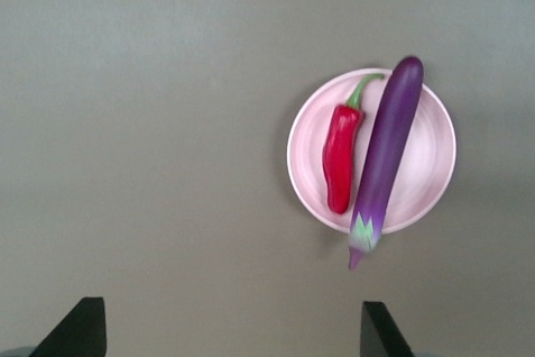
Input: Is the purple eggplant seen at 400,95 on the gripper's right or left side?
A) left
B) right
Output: B) right
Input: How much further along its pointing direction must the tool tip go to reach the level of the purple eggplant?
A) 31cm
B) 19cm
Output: A) 31cm
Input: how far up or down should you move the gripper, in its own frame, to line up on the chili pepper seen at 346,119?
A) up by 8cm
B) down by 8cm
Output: A) up by 8cm
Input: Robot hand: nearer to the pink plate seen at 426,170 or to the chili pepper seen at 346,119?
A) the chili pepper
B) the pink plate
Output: A) the chili pepper
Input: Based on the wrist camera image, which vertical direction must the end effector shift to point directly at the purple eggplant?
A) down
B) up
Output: B) up
